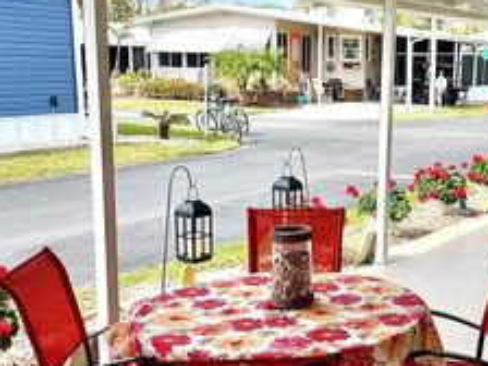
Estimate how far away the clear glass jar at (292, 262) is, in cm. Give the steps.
Edges: (290, 224), (290, 309)
Real size ≈ 30.5 cm
Size in the image = 309 − 224 = 85 px
Focal length ≈ 730 px
Depth = focal length × real size ÷ size in the image = 730 × 30.5 ÷ 85 = 261.9 cm
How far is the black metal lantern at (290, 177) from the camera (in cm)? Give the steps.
Edges: (293, 146), (292, 208)
Real size ≈ 35.4 cm
Size in the image = √((293 − 292)² + (208 − 146)²) = 62 px
Depth = focal length × real size ÷ size in the image = 730 × 35.4 ÷ 62 = 416.8 cm
